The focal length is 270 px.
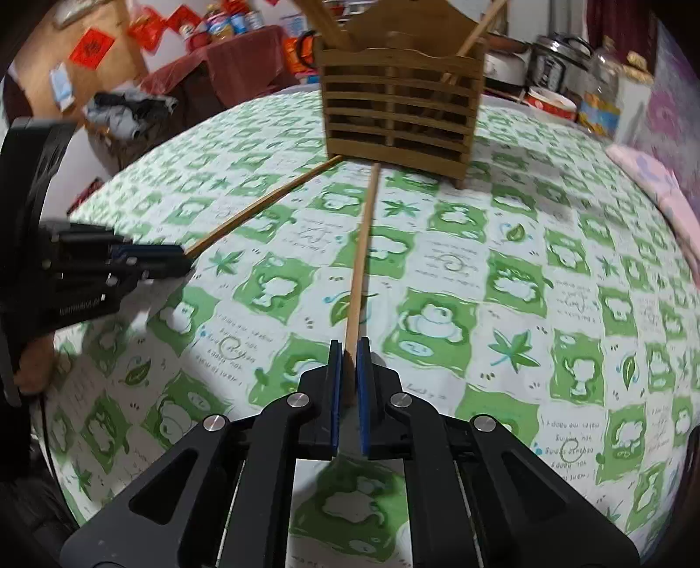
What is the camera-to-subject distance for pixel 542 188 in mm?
211

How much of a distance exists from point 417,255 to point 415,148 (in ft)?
0.372

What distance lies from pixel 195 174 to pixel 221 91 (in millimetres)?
1583

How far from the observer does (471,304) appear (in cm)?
13.8

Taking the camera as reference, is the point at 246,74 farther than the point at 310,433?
Yes

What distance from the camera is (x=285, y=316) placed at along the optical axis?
143 mm

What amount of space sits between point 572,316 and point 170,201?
0.373m

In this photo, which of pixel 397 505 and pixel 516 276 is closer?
pixel 397 505

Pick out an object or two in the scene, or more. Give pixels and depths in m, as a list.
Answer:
- holder (400, 114): 0.194 m

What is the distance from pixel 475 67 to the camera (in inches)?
5.32

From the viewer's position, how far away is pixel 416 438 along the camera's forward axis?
0.202ft

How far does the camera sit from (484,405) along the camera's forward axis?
0.339ft

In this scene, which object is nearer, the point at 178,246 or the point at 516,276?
the point at 516,276

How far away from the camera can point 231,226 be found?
19.7 centimetres

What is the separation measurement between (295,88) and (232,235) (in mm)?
741

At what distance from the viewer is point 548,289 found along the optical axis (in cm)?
13.8

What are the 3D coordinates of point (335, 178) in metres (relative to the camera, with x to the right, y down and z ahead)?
(-0.013, -0.092, 0.231)

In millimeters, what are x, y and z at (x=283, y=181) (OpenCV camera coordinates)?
(-63, -93, 236)
